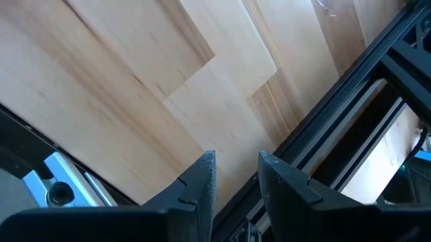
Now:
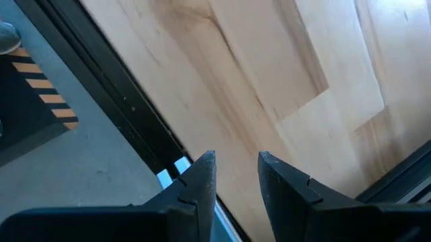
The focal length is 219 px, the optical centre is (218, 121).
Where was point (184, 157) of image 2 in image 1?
[56, 153]
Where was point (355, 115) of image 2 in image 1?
[249, 81]
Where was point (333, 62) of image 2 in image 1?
[214, 28]
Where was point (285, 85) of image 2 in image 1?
[164, 58]
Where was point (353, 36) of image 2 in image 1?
[230, 0]
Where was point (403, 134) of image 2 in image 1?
[300, 94]
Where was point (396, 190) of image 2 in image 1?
[298, 146]
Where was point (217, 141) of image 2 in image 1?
[96, 129]
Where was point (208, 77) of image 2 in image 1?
[63, 58]
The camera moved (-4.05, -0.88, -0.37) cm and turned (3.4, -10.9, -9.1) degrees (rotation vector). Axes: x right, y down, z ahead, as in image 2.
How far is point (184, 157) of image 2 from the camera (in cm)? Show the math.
In image 1: (56, 153)
Lens distortion: small
Corrected for the turn = (56, 153) rotated by (-3.4, 10.9, 9.1) degrees = (109, 142)
Parallax in x = 109 − 184 = -75 px
Pixels from centre = 109 − 218 = -109 px
Depth = (focal length × move right − pixels from centre × move ahead) ÷ parallax = (219 × (-4.05) − (-109) × (-0.37)) ÷ (-75) = (-886.95 − 40.33) ÷ (-75) = -927.28 ÷ (-75) = 12.4 cm
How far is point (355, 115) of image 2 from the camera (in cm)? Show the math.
In image 1: (249, 81)
Lens distortion: small
Corrected for the turn = (249, 81) rotated by (-3.4, 10.9, 9.1) degrees = (298, 102)
Parallax in x = 298 − 355 = -57 px
Pixels from centre = 298 − 218 = 80 px
Depth = (focal length × move right − pixels from centre × move ahead) ÷ parallax = (219 × (-4.05) − 80 × (-0.37)) ÷ (-57) = (-886.95 − (-29.6)) ÷ (-57) = -857.35 ÷ (-57) = 15.0 cm
